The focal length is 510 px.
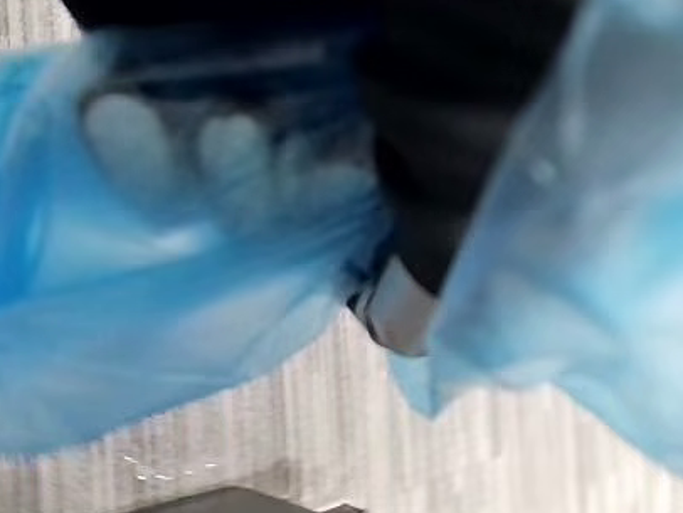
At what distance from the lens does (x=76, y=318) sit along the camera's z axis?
78 millimetres

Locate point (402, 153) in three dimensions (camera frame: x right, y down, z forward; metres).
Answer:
(0.007, -0.011, 0.059)

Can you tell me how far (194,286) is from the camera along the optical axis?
0.076 metres

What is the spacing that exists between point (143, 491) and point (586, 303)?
57.5 cm

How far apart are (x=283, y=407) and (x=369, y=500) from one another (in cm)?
22.1

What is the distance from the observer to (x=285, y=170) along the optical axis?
0.235 feet

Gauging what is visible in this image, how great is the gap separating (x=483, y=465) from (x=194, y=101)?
100.4cm

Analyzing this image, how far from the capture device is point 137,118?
68mm

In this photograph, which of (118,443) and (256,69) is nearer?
(256,69)

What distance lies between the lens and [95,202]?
0.074 metres

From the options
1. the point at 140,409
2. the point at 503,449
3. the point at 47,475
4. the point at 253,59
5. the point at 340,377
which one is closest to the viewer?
the point at 253,59

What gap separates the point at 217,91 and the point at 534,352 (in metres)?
0.059

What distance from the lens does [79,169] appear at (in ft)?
0.238

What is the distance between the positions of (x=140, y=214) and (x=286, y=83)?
1.12 inches

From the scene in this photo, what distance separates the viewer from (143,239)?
0.075m

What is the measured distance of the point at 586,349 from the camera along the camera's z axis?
0.079m

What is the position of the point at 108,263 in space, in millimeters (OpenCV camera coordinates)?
(-36, 1, 76)

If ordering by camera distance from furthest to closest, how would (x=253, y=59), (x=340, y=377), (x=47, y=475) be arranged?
(x=340, y=377), (x=47, y=475), (x=253, y=59)

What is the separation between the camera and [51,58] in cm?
7.2

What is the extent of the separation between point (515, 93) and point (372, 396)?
0.756 metres

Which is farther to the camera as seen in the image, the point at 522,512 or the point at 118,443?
the point at 522,512

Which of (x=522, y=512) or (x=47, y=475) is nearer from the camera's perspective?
(x=47, y=475)

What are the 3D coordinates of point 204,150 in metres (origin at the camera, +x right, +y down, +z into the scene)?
(-0.019, -0.014, 0.070)
